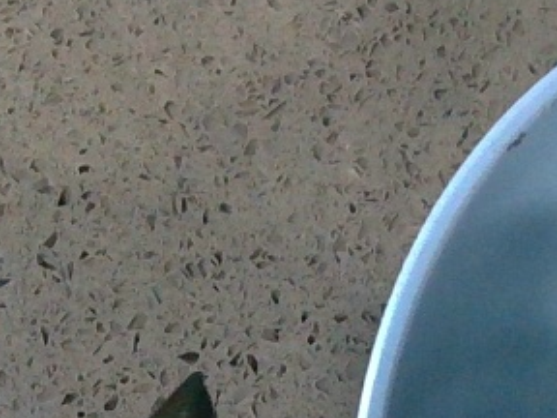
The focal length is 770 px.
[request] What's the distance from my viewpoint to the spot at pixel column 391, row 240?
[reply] About 0.138 meters from the camera.
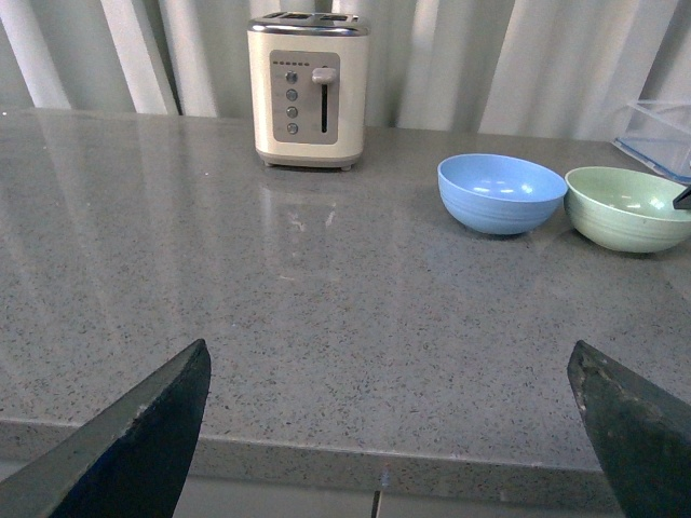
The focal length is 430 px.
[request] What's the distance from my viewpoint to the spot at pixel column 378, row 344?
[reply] About 0.311 meters from the camera.
